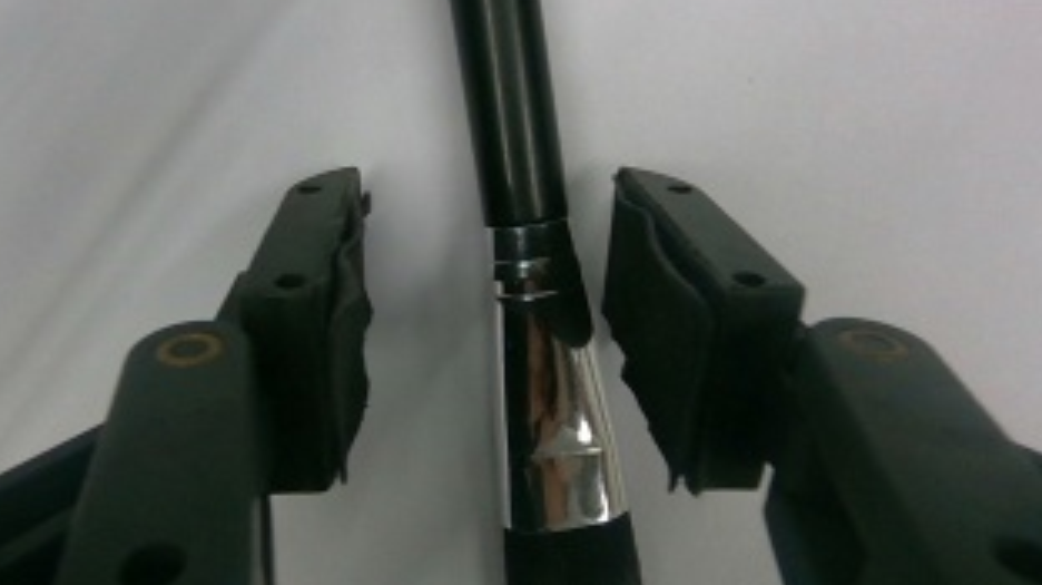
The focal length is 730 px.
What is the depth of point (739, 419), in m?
0.077
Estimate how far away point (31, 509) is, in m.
0.065
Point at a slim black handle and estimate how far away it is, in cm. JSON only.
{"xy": [502, 21], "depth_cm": 9.4}
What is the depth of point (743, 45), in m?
0.105
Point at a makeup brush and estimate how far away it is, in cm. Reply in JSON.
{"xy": [572, 553], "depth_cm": 10.7}
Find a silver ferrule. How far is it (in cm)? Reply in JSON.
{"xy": [562, 486], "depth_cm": 10.5}
